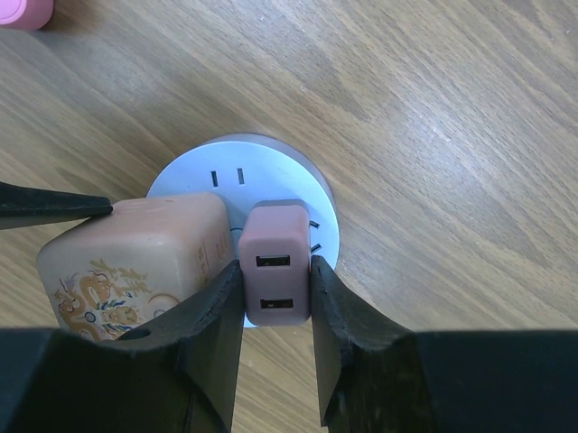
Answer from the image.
Q1. Say the depth of pixel (32, 228). (Unit: centimeters) Format: JSON
A1. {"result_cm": 22.4}

Q2. Pixel (252, 286) — depth in centimeters? Format: JSON
A2. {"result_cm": 13.3}

Q3. Pixel (130, 144) to pixel (314, 186), how far in centimeters? Format: JSON
A3. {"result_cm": 10.7}

Q4. Distance from pixel (129, 68) to pixel (270, 333) in centimeters? Format: JSON
A4. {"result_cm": 17.7}

